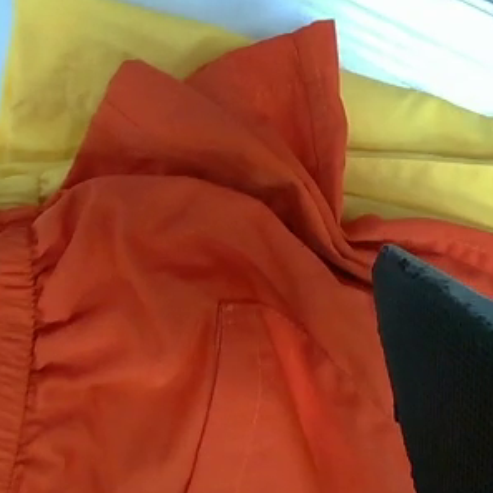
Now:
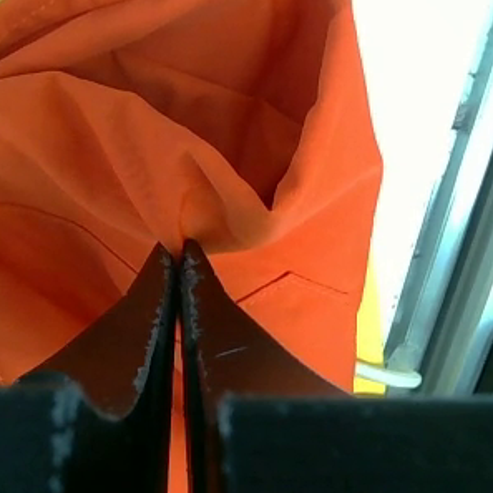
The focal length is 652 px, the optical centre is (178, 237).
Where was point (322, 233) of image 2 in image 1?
hidden
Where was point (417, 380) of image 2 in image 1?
out of view
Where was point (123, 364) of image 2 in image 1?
on the gripper
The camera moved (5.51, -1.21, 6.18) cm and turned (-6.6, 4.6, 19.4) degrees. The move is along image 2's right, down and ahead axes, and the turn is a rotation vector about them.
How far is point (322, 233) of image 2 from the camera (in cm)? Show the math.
Same point in image 1: hidden, so can't triangulate
Depth ≈ 18.5 cm
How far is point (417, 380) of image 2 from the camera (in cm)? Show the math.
Same point in image 1: out of view, so can't triangulate
Depth ≈ 26.0 cm
